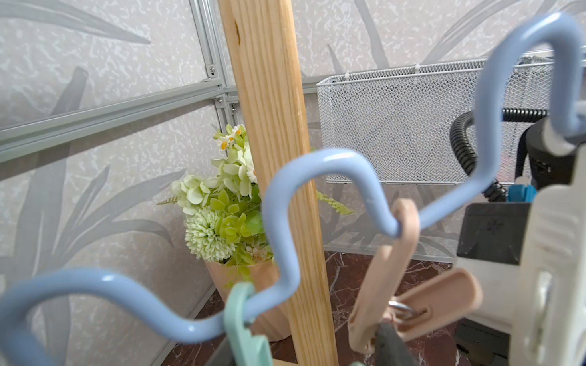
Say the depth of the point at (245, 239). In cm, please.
34
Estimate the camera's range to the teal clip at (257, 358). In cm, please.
8
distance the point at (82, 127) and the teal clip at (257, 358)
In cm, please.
41
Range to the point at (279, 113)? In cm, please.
20
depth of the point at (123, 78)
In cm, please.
46
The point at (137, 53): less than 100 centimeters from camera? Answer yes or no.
Yes.
